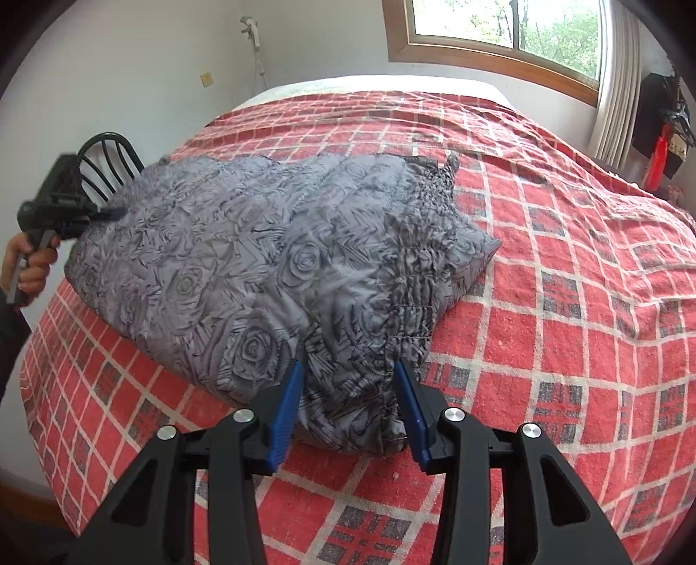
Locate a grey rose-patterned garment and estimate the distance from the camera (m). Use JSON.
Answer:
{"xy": [261, 270], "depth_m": 0.154}

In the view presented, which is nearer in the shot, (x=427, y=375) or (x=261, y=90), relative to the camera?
(x=427, y=375)

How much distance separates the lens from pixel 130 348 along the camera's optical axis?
0.688 ft

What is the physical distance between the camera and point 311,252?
150mm

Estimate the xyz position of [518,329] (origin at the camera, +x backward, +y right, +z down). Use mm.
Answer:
(-168, 127, 24)

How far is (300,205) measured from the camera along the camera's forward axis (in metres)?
0.185

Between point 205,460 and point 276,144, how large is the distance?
496mm

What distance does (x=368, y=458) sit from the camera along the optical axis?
5.46 inches

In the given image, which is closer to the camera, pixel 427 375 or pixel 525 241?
pixel 427 375

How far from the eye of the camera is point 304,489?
0.131 m

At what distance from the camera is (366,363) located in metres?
0.120

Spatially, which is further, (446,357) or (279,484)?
(446,357)

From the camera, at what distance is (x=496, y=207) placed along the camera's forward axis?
0.246 metres

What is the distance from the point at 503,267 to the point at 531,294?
0.034 meters

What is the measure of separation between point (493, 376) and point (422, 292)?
0.079 meters

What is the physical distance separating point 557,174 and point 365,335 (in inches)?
15.71

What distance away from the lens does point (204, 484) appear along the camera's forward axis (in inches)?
4.95

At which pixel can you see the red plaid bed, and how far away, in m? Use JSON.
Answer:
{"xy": [565, 304], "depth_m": 0.170}

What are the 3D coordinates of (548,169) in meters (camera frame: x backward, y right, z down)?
(-0.286, 0.307, -0.195)
